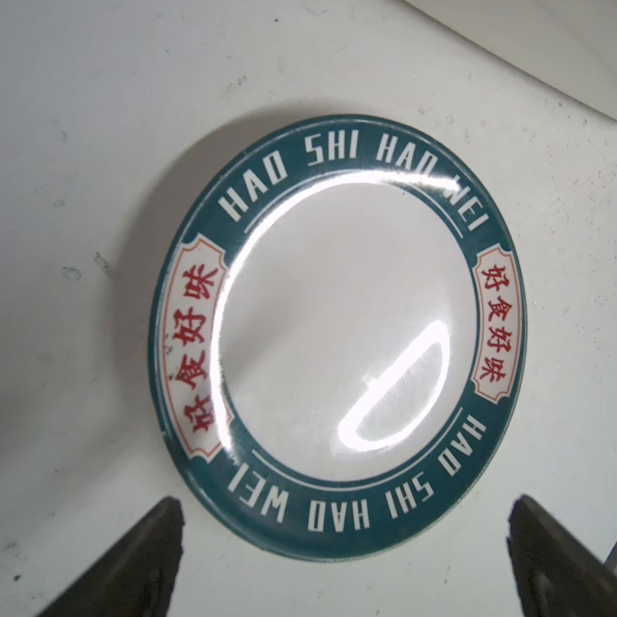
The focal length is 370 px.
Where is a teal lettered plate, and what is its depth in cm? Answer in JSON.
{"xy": [338, 337], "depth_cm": 17.1}
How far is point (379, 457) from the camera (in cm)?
18.1
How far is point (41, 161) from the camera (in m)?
0.124
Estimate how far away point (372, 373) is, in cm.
17.9
